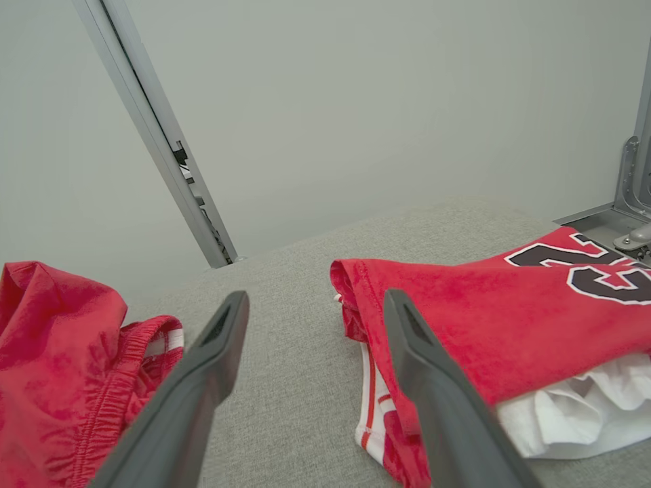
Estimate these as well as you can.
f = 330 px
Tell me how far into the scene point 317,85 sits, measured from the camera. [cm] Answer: 63.6 cm
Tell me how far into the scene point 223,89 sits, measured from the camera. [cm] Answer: 60.9 cm
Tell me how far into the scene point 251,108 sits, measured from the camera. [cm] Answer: 63.1 cm
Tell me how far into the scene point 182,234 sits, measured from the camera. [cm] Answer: 69.0 cm
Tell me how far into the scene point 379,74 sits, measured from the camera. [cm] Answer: 64.8 cm
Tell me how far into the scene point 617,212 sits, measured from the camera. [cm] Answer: 86.8 cm
